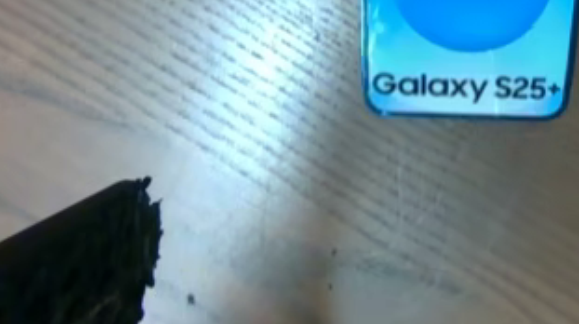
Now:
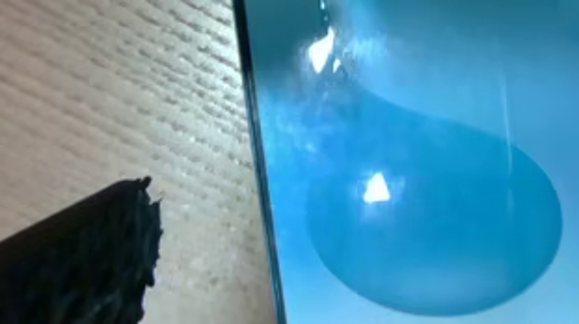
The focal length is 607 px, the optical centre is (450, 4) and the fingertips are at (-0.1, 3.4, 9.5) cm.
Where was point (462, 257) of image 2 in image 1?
[487, 2]
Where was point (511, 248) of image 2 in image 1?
out of view
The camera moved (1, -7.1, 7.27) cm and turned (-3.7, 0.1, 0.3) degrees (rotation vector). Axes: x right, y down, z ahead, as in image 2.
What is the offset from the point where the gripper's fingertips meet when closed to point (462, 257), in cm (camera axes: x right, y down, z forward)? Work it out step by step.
Same point in image 1: (487, 2)
Lens distortion: small
With the camera's turn undone = (487, 2) rotated by (3.7, -0.1, -0.3) degrees = (486, -37)
Disparity in y = -37 − 257 = -294 px
Pixels from centre = -37 − 4 = -41 px
Depth = (focal length × move down − pixels from centre × move ahead) / disparity = (607 × (-7.1) − (-41) × 7.27) / (-294) = (-4309.7 − (-298.07)) / (-294) = -4011.63 / (-294) = 13.6 cm
Right of the camera = (x − centre x) × depth / focal length = (462 − 450) × 13.6 / 607 = 0.3 cm
Down from the camera = (y − centre y) × depth / focal length = (257 − 4) × 13.6 / 607 = 5.7 cm
From the fingertips = (right, down, depth) − fingertips = (0.3, 5.7, 13.6) − (-0.1, 3.4, 9.5) = (0.4, 2.3, 4.1) cm
Between the fingers? no
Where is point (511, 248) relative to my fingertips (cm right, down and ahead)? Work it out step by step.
Same point in image 1: out of view, so can't triangulate
Estimated depth ≈ 13.4 cm
Right of the camera = (x − centre x) × depth / focal length = (511 − 450) × 13.4 / 607 = 1.3 cm
Down from the camera = (y − centre y) × depth / focal length = (248 − 4) × 13.4 / 607 = 5.4 cm
From the fingertips = (right, down, depth) − fingertips = (1.3, 5.4, 13.4) − (-0.1, 3.4, 9.5) = (1.4, 2.0, 3.9) cm
Between the fingers? no
